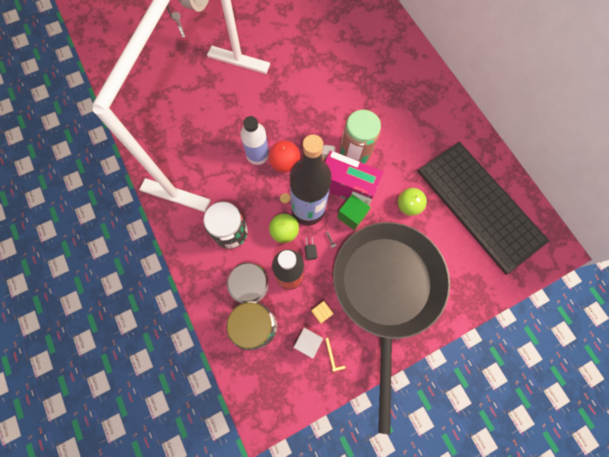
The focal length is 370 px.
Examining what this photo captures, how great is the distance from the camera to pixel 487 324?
1404mm

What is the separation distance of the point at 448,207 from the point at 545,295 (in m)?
0.90

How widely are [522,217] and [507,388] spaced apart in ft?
2.72

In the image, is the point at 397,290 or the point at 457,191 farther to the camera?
the point at 457,191

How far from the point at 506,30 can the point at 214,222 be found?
0.71m

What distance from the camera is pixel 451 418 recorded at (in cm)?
131.1

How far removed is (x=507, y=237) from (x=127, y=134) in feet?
2.57

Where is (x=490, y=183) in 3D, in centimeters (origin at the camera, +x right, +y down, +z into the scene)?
(42.9, -10.3, 85.2)

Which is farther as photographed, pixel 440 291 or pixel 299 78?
pixel 299 78

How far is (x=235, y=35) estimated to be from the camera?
86.6cm

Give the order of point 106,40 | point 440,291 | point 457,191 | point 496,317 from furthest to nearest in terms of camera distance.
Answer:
point 496,317, point 106,40, point 457,191, point 440,291

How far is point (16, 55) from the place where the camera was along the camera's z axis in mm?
1715

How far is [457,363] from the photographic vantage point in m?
1.36

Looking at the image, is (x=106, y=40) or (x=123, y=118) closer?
(x=123, y=118)

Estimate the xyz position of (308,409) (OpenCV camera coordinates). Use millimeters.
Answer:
(8, 356, 728)

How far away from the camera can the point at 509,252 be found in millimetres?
807

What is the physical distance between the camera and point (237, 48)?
2.960ft

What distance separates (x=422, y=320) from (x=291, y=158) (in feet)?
1.44

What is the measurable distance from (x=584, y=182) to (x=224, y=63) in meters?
0.87

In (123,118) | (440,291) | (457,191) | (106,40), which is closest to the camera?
(440,291)

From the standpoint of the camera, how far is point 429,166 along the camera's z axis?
2.830 feet

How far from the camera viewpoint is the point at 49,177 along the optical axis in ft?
5.07

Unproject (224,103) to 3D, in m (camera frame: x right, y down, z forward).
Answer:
(-0.198, -0.310, 0.921)
